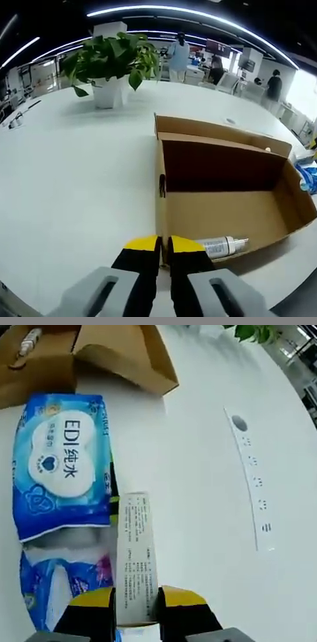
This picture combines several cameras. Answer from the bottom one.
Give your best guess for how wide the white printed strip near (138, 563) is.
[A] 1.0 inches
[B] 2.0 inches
[A] 1.0 inches
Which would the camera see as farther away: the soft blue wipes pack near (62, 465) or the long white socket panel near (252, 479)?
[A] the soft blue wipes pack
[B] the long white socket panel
[B] the long white socket panel
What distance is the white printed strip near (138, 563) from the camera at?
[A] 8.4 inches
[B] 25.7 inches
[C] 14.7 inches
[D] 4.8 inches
[D] 4.8 inches
